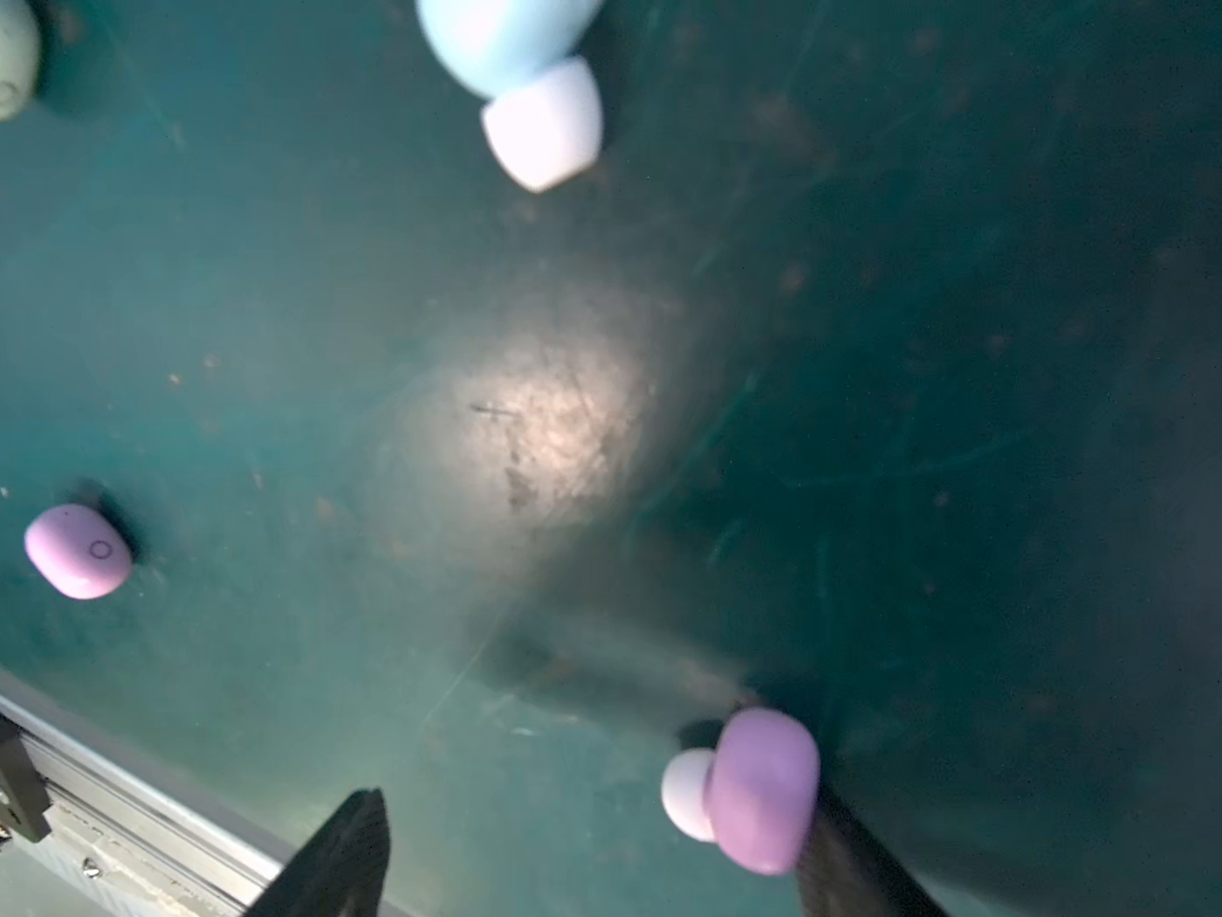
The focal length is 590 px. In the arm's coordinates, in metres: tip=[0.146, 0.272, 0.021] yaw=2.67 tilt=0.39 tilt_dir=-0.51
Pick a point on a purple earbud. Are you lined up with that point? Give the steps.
Purple earbud: pixel (77, 551)
Where the gripper would land: (636, 767)
Offset right in the image ≈ -0.127 m
Offset up in the image ≈ 0.018 m
Image right, in the arm's axes = (cos(yaw), sin(yaw)) = (cos(2.67), sin(2.67)) = (-0.891, 0.454)
Image up, in the arm's axes = (-sin(yaw), cos(yaw)) = (-0.454, -0.891)
Move = offset right × image right + offset up × image up = -0.127 × (-0.891, 0.454) + 0.018 × (-0.454, -0.891) = (0.105, -0.074) m
New position = tip + move = (0.146, 0.272) + (0.105, -0.074) = (0.251, 0.198) m
Distance to move = √(0.105² + (-0.074)²) = 0.128 m
Lined up (within 0.02 m)? 0.128 ≥ 0.02, so no
